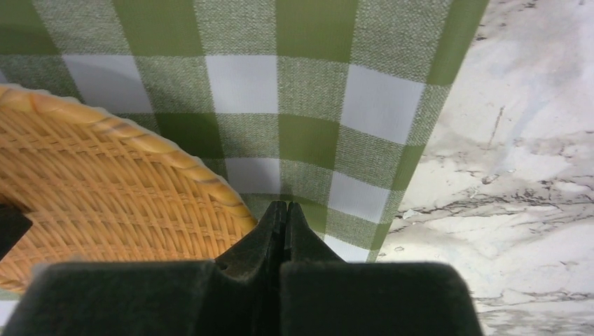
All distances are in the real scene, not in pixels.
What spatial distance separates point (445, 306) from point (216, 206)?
0.123 meters

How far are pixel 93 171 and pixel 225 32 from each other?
0.285 ft

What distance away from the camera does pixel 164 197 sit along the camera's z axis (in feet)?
0.463

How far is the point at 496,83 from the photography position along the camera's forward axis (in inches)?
4.48

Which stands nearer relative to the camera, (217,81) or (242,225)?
(217,81)

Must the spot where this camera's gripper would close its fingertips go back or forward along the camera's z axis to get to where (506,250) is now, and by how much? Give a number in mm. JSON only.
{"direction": "forward", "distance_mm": 49}

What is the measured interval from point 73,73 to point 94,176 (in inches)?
1.84

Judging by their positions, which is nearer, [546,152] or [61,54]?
[61,54]

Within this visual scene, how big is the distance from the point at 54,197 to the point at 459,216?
0.211 meters

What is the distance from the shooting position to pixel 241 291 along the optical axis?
44mm

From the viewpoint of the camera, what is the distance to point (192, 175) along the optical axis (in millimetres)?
115

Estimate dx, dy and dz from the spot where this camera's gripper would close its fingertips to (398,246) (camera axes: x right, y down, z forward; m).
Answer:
(0.069, 0.031, 0.046)

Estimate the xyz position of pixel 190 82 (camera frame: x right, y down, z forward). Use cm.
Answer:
(-4.0, -3.2, 11.1)

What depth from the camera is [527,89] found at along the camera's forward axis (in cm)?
11.5

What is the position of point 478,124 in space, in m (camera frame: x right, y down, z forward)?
(0.076, -0.019, 0.127)

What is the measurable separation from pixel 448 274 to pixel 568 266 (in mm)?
256

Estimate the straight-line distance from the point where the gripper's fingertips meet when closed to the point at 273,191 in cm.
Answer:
1.2

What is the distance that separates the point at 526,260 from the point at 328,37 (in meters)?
0.212

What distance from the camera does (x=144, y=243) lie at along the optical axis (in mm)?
168

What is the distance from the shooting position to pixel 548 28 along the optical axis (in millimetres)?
99

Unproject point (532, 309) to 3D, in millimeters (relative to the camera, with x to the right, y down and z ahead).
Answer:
(208, 125, 268)

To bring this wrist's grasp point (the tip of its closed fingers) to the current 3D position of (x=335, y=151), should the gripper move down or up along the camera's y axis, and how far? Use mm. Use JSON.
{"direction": "up", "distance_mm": 26}

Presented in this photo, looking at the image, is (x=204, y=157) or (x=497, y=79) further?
(x=204, y=157)

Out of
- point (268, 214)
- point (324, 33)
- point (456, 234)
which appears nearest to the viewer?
point (324, 33)

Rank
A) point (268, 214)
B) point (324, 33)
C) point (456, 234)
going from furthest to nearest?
point (456, 234) > point (268, 214) > point (324, 33)

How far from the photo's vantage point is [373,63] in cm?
9.6

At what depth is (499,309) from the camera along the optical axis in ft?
0.877
